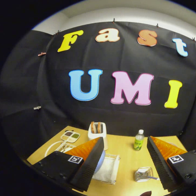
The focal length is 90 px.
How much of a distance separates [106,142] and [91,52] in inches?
33.79

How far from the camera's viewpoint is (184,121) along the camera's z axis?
0.588 m

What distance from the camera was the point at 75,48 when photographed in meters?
0.771

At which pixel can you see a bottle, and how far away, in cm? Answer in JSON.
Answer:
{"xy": [138, 140], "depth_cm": 45.6}

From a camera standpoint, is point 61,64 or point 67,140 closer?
point 67,140

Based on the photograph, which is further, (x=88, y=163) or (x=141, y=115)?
(x=141, y=115)

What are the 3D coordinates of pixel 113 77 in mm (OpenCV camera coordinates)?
(120, -194, 718)

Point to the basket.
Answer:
(143, 174)

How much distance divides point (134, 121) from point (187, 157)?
0.765 m

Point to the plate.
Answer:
(100, 163)

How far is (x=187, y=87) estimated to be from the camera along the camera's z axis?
0.535 meters

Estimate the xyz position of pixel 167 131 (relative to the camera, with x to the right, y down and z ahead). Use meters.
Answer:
(0.693, 0.413, 0.660)

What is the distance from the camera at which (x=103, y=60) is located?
2.354 ft

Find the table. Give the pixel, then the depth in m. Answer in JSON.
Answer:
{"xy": [125, 152], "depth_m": 0.492}

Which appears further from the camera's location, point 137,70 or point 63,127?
point 63,127

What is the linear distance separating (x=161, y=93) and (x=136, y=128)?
17.69 inches

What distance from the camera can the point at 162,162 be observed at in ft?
0.157

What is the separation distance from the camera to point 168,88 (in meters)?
0.604

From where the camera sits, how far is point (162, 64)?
0.581 metres

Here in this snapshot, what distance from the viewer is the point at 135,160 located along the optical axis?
399mm

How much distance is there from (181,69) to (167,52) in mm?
241
